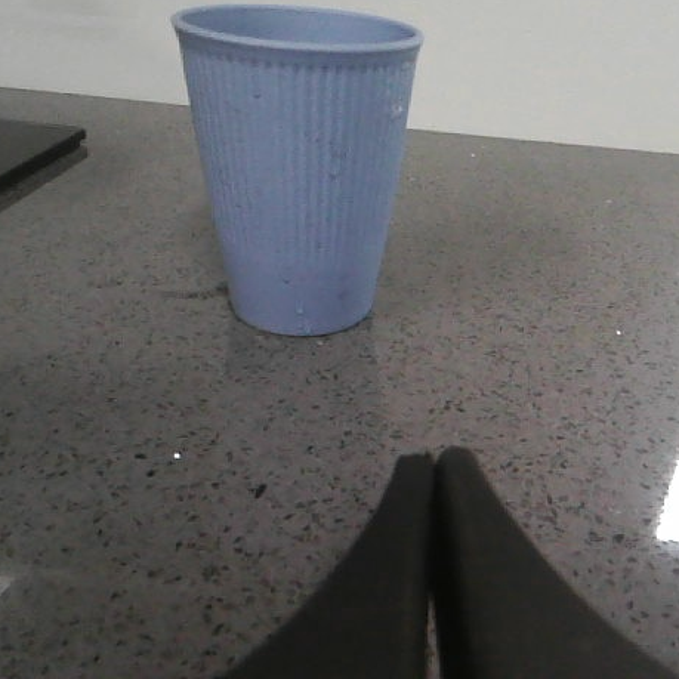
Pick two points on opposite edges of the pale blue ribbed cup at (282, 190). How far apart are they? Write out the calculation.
Actual span ≈ 12.4 cm
Opposite edges: (271, 330), (298, 8)
Span in the image = √((298 − 271)² + (330 − 8)²) = 323 px
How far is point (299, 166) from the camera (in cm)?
23.3
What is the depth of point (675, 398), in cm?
26.1
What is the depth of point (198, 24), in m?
0.251
